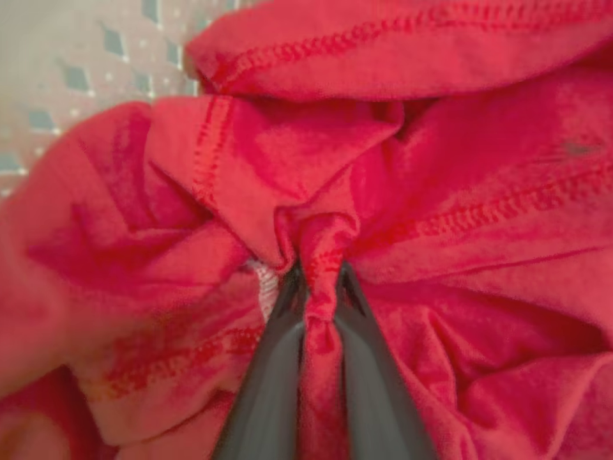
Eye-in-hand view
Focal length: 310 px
Measured from the camera, the surface at 163,27 is 100 mm away.
In camera coordinates, the surface at 157,55 has a depth of 105 mm.
The 3D distance between the surface at 157,55 and the surface at 163,27 comes to 9 mm.
Between the surface at 3,110 and the surface at 170,49, the one more in the foreground is the surface at 3,110.
The scene depth at the surface at 174,52 is 109 mm.
The scene depth at the surface at 8,161 is 84 mm.
